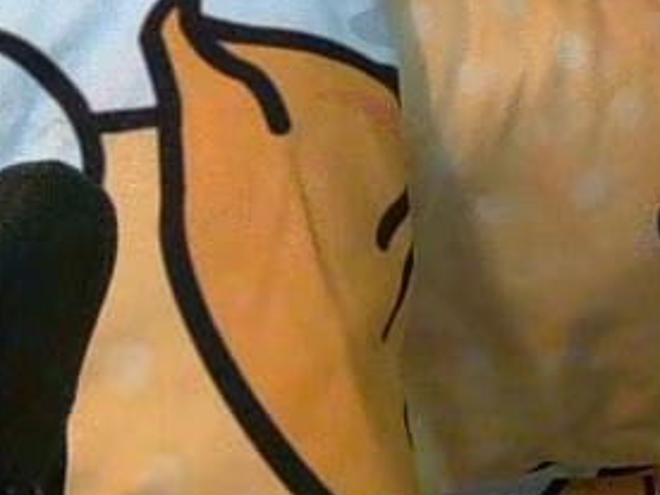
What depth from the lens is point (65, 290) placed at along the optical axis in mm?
88

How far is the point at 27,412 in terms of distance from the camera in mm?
79

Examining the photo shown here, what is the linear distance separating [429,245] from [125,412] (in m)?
0.121

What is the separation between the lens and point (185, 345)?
8.60 inches

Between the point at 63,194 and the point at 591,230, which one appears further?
the point at 591,230

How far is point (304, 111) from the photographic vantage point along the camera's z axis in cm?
23.9

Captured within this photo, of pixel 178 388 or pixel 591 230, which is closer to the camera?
pixel 178 388

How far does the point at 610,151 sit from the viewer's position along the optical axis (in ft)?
0.956

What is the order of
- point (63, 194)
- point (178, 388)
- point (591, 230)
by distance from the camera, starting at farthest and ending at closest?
point (591, 230) > point (178, 388) > point (63, 194)

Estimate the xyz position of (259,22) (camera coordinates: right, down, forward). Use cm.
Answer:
(-1.8, -5.8, 24.6)

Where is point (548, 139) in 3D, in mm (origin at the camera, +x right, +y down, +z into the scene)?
(65, -32, 289)

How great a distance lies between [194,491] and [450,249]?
12.5 cm

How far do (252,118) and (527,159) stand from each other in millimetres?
96

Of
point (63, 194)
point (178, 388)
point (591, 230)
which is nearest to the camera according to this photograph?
point (63, 194)

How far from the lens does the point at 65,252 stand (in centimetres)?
8.8

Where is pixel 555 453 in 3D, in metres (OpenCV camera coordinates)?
(0.092, 0.084, 0.408)

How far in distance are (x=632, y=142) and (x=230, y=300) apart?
0.140 metres

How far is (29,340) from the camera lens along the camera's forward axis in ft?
0.260

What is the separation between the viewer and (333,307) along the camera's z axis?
0.226 metres

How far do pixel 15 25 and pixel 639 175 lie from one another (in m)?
0.185

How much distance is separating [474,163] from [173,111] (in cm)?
9.8

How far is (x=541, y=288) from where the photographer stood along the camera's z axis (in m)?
0.314
